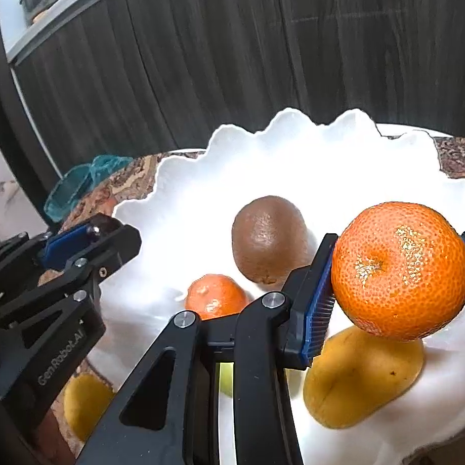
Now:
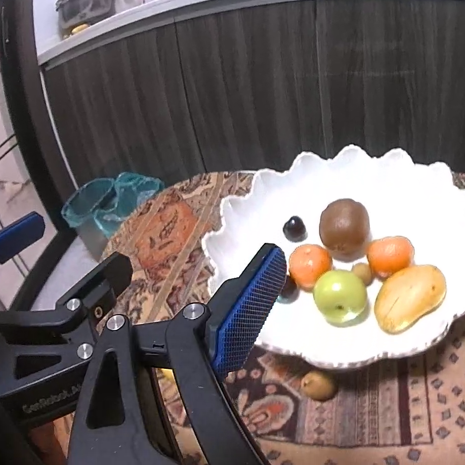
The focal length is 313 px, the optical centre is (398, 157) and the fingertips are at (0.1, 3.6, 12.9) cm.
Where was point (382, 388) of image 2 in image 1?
out of view
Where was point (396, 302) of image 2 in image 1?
[333, 388]
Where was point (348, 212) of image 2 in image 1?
[269, 219]
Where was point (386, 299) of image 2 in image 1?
[317, 384]
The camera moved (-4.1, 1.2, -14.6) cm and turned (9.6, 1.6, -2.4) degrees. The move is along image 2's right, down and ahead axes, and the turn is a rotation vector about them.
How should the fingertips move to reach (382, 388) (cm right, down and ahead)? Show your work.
Same point in image 1: out of view, so can't triangulate
Depth ~ 20.2 cm
Right of the camera ~ -1.3 cm
Down from the camera ~ 18.6 cm
Offset = (right, down, depth) - fingertips = (-1.3, 18.6, 20.2) - (0.1, 3.6, 12.9) = (-1.4, 15.0, 7.3) cm
Between the fingers? no
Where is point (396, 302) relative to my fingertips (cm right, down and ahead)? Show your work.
Same point in image 1: (333, 388)
Lens distortion: too large to triangulate
Depth ~ 24.2 cm
Right of the camera ~ -0.2 cm
Down from the camera ~ 12.1 cm
Offset = (right, down, depth) - fingertips = (-0.2, 12.1, 24.2) - (0.1, 3.6, 12.9) = (-0.3, 8.5, 11.3) cm
Between the fingers? no
